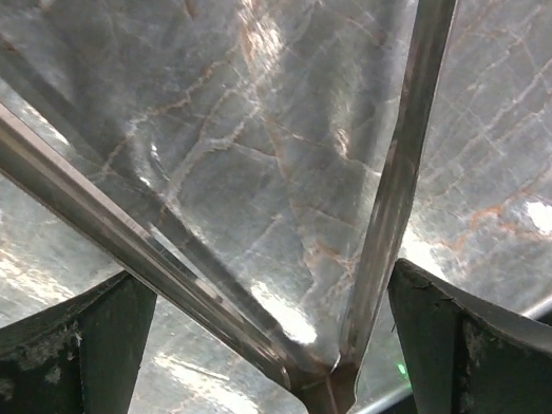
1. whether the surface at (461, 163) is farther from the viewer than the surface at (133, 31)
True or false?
True.
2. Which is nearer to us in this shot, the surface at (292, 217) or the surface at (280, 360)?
surface at (292, 217)
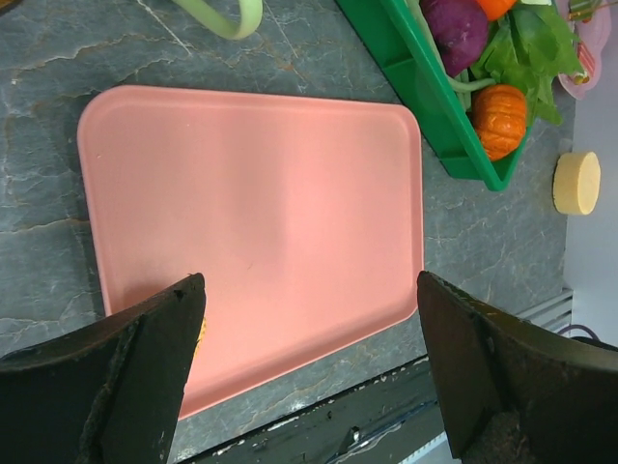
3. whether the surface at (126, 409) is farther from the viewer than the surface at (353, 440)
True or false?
False.
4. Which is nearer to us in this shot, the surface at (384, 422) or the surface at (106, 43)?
surface at (106, 43)
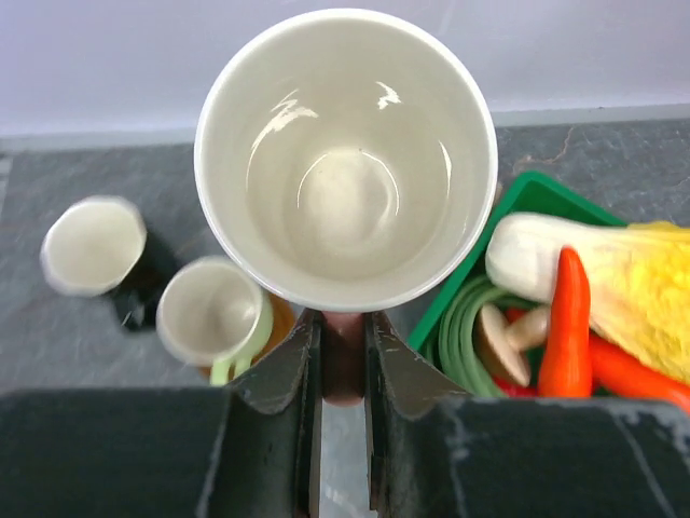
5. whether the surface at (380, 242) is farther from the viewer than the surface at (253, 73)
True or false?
True.
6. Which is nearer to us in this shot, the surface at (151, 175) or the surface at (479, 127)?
surface at (479, 127)
